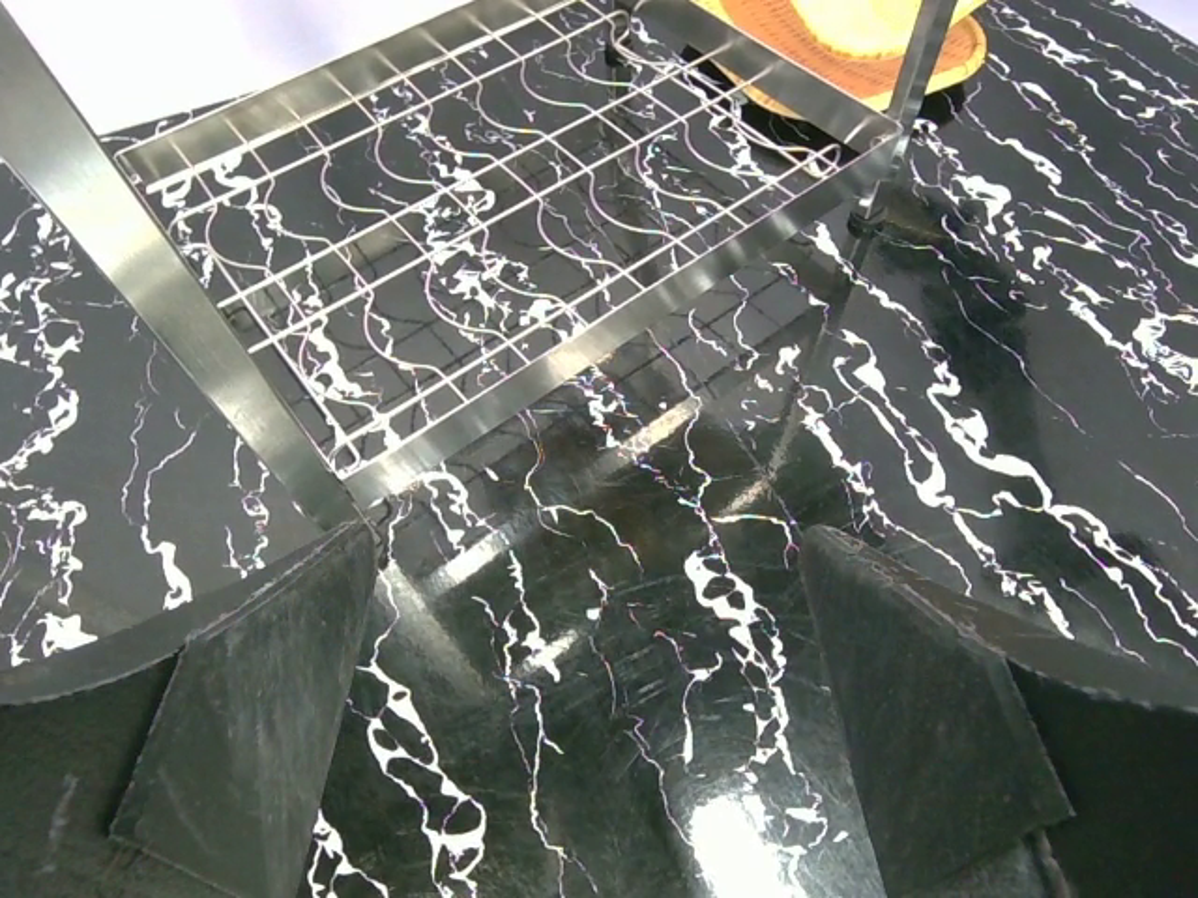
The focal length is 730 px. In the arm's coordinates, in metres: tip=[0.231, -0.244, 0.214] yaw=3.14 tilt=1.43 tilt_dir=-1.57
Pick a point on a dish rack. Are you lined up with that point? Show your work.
Dish rack: pixel (380, 251)
Going straight down, the gripper lands at: (602, 745)
Gap right in the picture ≈ -0.149 m
Gap up in the picture ≈ 0.307 m
Picture right, in the arm's axes = (cos(yaw), sin(yaw)) = (cos(3.14), sin(3.14)) = (-1.000, 0.002)
Picture up, in the arm's axes = (-sin(yaw), cos(yaw)) = (-0.002, -1.000)
Move = gap right × picture right + gap up × picture up = -0.149 × (-1.000, 0.002) + 0.307 × (-0.002, -1.000) = (0.148, -0.307) m
Goal = tip + move = (0.231, -0.244) + (0.148, -0.307) = (0.379, -0.551) m
Distance to move = √(0.148² + (-0.307)²) = 0.341 m
Lined up (within 0.02 m)? 0.341 ≥ 0.02, so no
